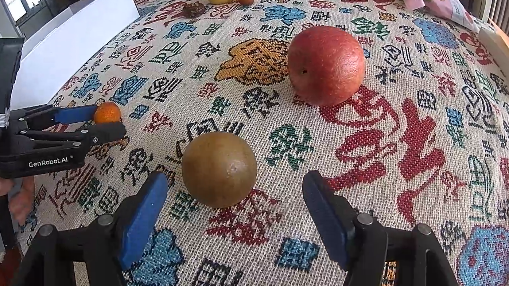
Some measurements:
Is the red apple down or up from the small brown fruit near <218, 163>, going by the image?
up
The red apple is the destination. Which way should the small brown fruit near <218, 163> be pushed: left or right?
right
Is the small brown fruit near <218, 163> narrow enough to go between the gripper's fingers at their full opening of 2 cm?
no
